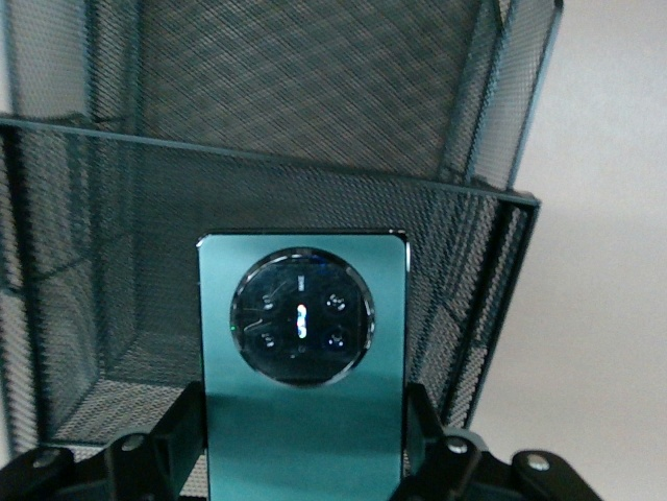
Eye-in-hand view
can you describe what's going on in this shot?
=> a teal phone with a big round black camera module is upright between two black gripper fingers, with its back facing the camera. behind it are dark wire mesh baskets or trays, and there's a plain pale surface off to the right.
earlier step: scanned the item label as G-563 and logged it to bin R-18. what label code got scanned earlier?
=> it was G-563
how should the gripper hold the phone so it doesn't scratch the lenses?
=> by its side edges, gently
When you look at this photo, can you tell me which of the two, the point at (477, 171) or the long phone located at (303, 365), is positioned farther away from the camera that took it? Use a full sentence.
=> Of the point at (477, 171) and the long phone located at (303, 365), the one with the larger depth is the point at (477, 171).
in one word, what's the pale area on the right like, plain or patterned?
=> plain
